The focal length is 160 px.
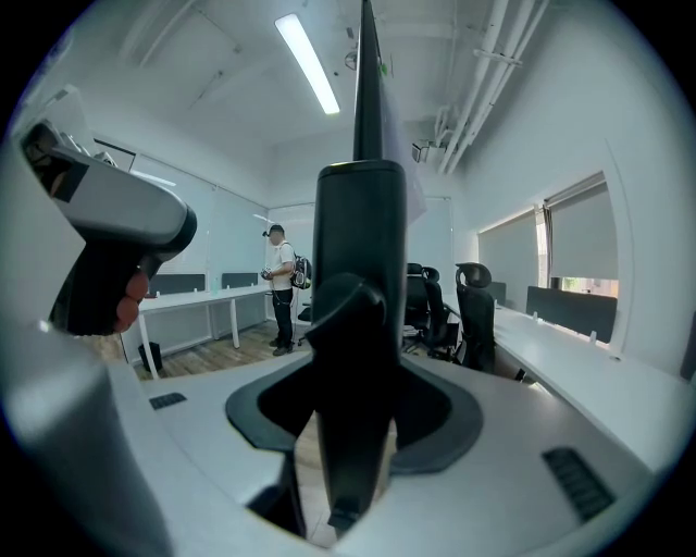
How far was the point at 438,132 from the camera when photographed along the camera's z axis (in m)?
1.721

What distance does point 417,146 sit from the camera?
2072 millimetres

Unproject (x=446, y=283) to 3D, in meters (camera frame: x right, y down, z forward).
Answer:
(1.509, 0.125, 2.361)

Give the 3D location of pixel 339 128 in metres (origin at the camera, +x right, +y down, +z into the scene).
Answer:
(-0.182, -2.571, 2.310)

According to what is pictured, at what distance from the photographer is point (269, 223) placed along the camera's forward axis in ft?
10.014

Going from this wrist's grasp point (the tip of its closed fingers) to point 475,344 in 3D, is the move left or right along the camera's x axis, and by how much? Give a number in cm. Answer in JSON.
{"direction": "right", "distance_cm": 82.3}

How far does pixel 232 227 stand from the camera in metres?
2.307

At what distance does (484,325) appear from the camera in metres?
0.733

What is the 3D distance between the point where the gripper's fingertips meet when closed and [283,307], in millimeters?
2202

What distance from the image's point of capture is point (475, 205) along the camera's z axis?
6.425 ft

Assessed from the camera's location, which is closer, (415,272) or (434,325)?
(434,325)

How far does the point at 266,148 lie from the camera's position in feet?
8.665

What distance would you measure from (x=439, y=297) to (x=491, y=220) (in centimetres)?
129.6

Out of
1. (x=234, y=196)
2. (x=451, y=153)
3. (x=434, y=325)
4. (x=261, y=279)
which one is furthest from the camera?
(x=261, y=279)

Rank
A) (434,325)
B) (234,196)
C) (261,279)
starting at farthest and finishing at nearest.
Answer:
(261,279) → (234,196) → (434,325)

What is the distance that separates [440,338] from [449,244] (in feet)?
5.153

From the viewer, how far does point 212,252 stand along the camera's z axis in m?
2.025

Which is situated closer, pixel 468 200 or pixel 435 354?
pixel 435 354

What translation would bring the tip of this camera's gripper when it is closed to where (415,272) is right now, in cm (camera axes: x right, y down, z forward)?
(100.2, -9.8, 227.8)

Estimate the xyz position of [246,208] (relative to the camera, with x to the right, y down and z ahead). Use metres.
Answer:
(-1.842, -1.192, 2.511)

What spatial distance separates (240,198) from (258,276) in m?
1.455

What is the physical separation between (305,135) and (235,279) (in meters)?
2.871

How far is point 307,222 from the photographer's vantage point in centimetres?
286.6

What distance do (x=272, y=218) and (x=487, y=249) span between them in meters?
3.722

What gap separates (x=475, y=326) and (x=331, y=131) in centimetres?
345.6

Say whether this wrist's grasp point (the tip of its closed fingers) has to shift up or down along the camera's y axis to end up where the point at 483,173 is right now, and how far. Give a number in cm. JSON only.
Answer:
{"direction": "up", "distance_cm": 141.6}

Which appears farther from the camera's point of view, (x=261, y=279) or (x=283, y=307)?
(x=261, y=279)
